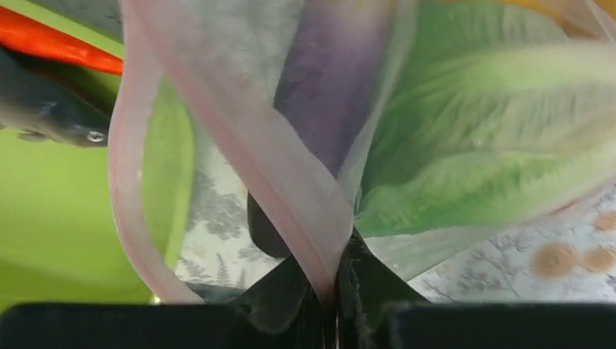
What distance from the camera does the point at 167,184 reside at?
13.21 inches

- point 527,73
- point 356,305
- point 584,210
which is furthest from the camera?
point 584,210

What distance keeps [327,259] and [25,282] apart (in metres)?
0.41

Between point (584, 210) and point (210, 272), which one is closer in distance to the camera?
point (584, 210)

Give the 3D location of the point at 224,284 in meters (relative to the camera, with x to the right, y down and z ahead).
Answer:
(-0.078, 0.103, 0.425)

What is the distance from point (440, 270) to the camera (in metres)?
0.40

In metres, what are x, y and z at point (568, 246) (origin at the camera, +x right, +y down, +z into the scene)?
(0.227, 0.063, 0.374)

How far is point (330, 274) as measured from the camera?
97mm

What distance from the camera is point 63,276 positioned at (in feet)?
1.41

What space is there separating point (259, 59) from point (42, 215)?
246 millimetres

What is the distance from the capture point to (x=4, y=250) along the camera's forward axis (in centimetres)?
42.7

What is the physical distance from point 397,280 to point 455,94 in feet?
0.54

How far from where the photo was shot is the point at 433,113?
0.761 feet

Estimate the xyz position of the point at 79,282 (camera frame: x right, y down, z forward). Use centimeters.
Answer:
(-21.3, 10.1, 42.8)

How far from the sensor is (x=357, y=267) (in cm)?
9.7

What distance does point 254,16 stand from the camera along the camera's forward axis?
0.32 meters

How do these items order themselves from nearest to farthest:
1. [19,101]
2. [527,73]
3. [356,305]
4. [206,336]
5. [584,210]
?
1. [206,336]
2. [356,305]
3. [527,73]
4. [19,101]
5. [584,210]

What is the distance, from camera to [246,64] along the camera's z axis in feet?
1.10

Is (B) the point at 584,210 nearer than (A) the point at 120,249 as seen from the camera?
Yes

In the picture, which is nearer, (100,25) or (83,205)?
(100,25)

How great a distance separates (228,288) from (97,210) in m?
0.14

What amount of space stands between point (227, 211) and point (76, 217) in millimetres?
136

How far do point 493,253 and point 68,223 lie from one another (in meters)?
0.38
